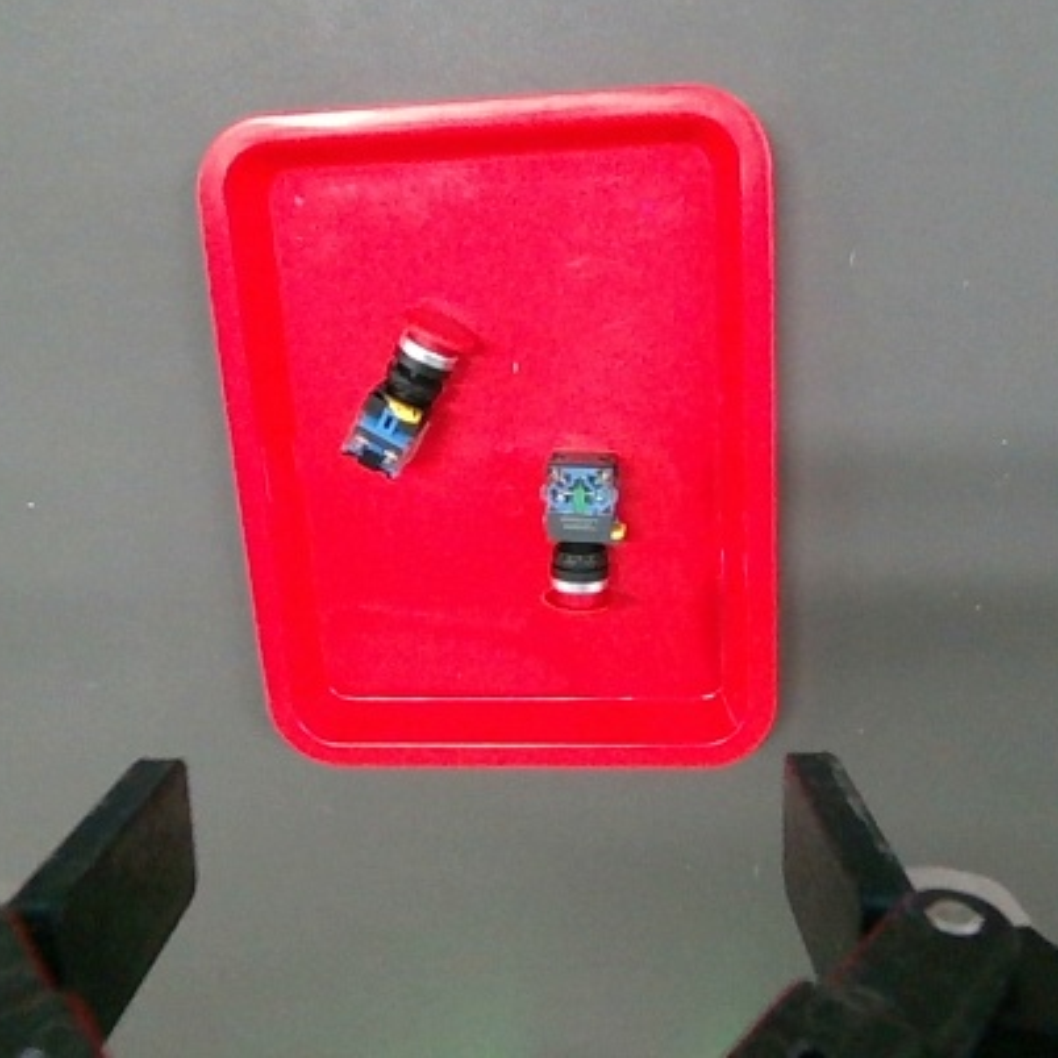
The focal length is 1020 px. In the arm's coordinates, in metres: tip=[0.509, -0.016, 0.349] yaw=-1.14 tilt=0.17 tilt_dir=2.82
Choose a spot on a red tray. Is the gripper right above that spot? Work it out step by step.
Red tray: pixel (585, 230)
Going straight down, the gripper lands at: (616, 414)
Error right in the picture ≈ -0.014 m
Error up in the picture ≈ 0.090 m
Picture right, in the arm's axes = (cos(yaw), sin(yaw)) = (cos(-1.14), sin(-1.14)) = (0.418, -0.909)
Picture up, in the arm's axes = (-sin(yaw), cos(yaw)) = (0.909, 0.418)
Move = error right × picture right + error up × picture up = -0.014 × (0.418, -0.909) + 0.090 × (0.909, 0.418) = (0.076, 0.050) m
Goal = tip + move = (0.509, -0.016) + (0.076, 0.050) = (0.585, 0.034) m
Length of the move = √(0.076² + 0.050²) = 0.091 m
Lined up (within 0.02 m)? 0.091 ≥ 0.02, so no
